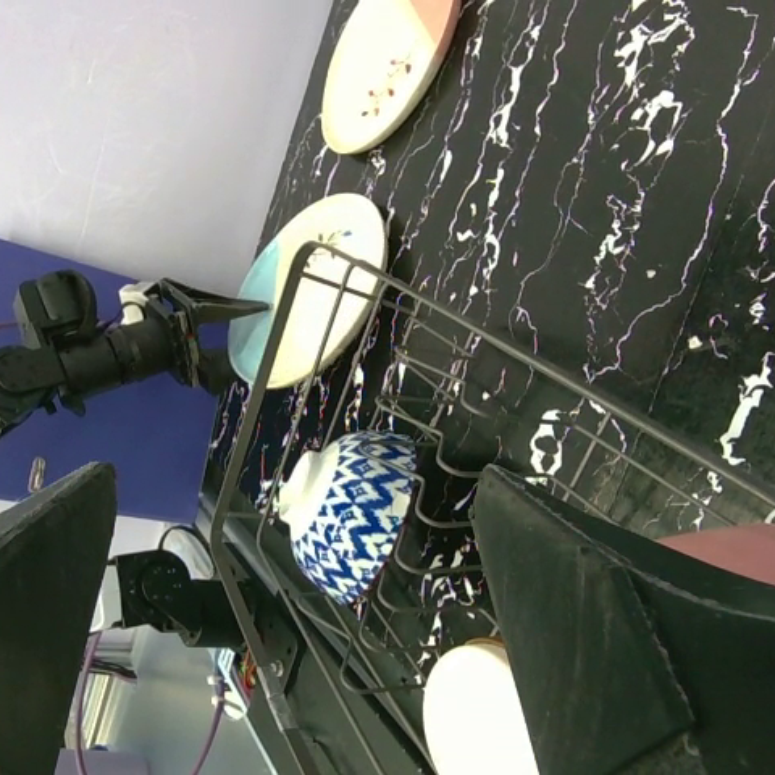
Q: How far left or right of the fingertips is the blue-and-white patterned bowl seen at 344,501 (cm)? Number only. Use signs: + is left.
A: -3.1
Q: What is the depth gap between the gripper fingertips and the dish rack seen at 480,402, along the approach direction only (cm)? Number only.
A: 18.9
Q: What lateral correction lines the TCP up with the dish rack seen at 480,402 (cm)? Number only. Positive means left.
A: -12.7
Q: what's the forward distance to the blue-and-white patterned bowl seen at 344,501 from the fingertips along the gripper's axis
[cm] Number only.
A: 10.8
